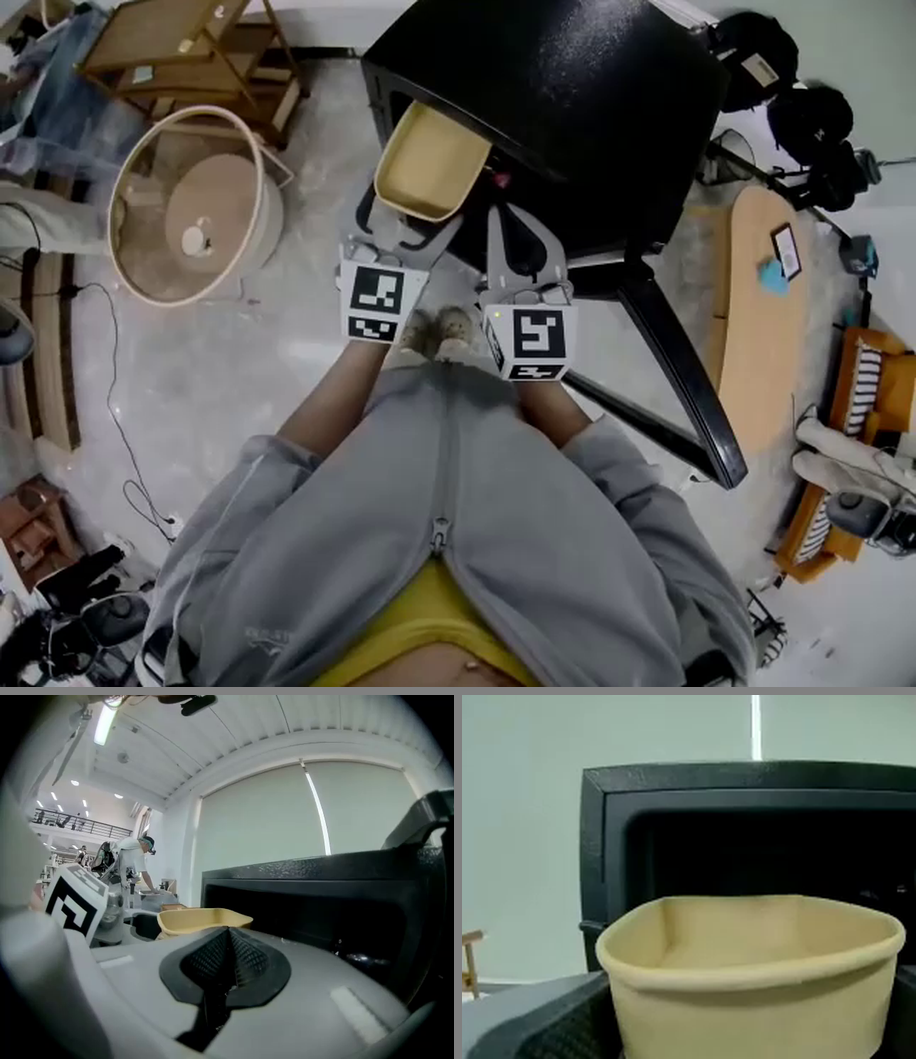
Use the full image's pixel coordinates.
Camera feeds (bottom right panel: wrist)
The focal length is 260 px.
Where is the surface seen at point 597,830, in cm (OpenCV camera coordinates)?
(-6.3, -3.0, 17.6)

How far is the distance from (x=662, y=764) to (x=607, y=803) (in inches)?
1.77

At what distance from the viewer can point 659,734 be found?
103.1 cm

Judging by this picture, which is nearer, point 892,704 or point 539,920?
point 539,920

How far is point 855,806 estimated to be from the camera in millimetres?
134

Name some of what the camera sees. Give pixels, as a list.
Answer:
- tan container [756, 989]

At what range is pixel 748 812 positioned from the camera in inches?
6.02

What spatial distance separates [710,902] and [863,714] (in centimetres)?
190.0

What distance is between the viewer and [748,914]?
15.7cm

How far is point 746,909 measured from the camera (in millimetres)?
157

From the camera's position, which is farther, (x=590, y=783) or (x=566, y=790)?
(x=566, y=790)

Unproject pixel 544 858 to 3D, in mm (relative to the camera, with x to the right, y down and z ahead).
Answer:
(-572, -65, 999)

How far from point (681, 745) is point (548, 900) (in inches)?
33.33

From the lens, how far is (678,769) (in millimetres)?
159

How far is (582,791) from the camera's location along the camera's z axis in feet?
0.582

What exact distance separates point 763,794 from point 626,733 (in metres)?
1.066

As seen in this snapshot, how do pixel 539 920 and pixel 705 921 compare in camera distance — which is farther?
pixel 539 920

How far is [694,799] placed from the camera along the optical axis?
15.8 centimetres
